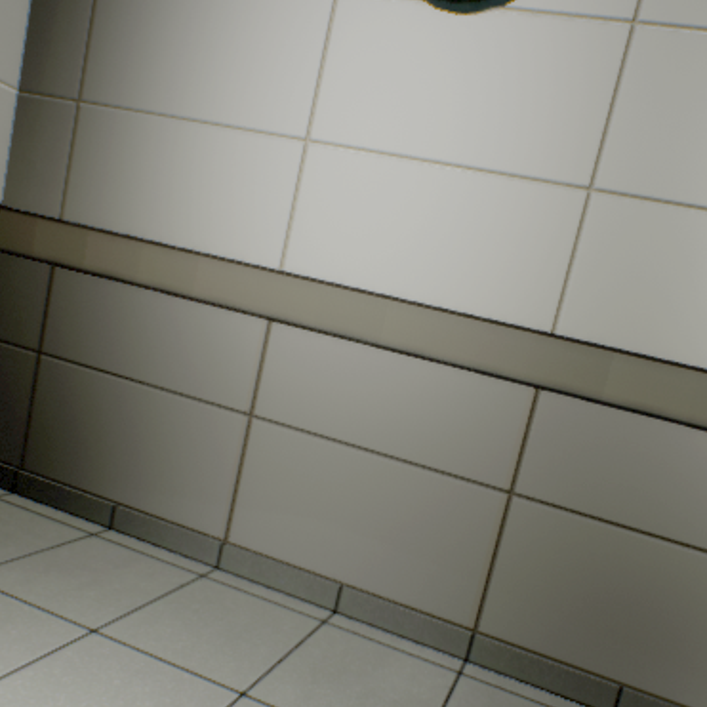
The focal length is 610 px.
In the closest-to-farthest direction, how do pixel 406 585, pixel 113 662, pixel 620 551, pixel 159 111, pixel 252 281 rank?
pixel 113 662, pixel 620 551, pixel 406 585, pixel 252 281, pixel 159 111

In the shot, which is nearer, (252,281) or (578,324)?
(578,324)

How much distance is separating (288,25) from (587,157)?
1.16m

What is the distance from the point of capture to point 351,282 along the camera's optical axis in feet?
7.18

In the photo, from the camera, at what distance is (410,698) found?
1.71 meters

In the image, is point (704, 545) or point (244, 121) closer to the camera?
point (704, 545)

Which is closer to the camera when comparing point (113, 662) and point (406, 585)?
point (113, 662)

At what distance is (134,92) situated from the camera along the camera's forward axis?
2561mm

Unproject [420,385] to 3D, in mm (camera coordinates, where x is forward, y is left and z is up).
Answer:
(2076, -239, -118)

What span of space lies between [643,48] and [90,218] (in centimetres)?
209

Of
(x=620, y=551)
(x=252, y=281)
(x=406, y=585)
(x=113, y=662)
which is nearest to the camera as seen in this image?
(x=113, y=662)

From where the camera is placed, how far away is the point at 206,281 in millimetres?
2356

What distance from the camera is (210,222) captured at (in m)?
2.42

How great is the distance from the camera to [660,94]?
1812 mm

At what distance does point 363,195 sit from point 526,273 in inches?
25.0

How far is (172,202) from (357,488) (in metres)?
1.28

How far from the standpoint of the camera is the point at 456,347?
198 centimetres

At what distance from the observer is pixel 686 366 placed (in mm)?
1698

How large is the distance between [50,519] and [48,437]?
0.35 m

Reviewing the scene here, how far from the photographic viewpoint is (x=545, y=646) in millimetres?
1873

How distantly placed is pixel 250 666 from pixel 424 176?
1632 mm

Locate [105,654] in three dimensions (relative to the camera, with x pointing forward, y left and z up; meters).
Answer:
(1.71, 0.67, -0.84)

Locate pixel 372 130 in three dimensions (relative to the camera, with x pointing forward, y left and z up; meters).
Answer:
(2.18, -0.08, 0.75)
